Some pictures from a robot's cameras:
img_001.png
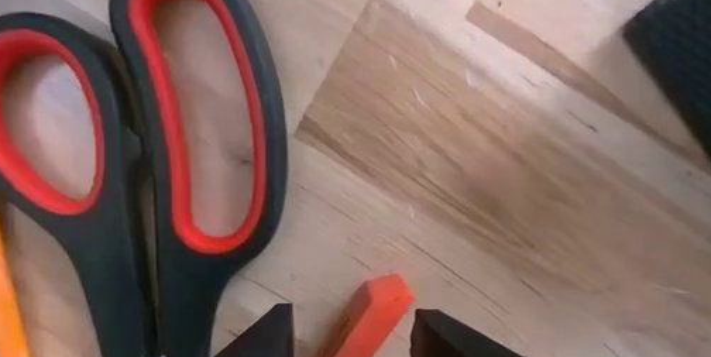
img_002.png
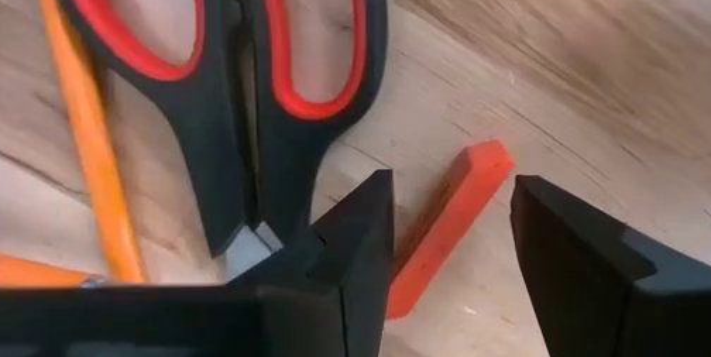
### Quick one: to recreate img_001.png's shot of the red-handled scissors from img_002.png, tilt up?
yes

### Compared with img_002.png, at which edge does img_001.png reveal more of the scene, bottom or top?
top

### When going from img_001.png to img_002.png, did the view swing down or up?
down

